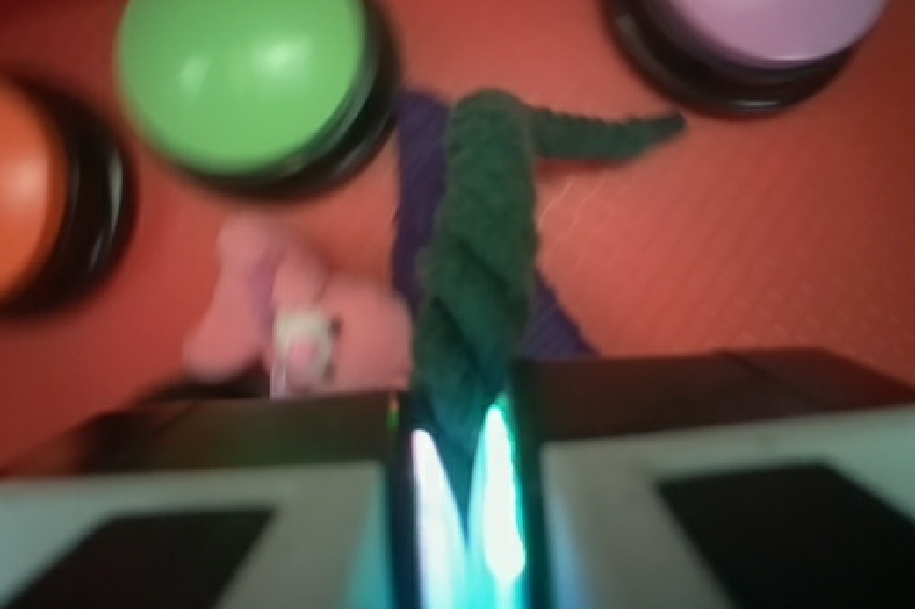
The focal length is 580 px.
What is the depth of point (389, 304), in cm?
16.1
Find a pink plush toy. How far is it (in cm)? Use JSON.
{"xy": [329, 332], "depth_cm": 15.1}
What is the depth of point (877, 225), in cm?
19.0
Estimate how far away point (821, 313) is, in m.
0.189
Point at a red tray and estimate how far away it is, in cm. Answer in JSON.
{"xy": [871, 223], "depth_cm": 19.0}
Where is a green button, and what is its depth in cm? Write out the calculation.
Pixel: (243, 25)
Edges: (116, 47), (364, 47)
Apparent size = 364 - 116 = 248 px
Actual size: about 7.1 cm
Depth = focal length * actual size / apparent size = 580 * 7.1 / 248 = 16.6 cm
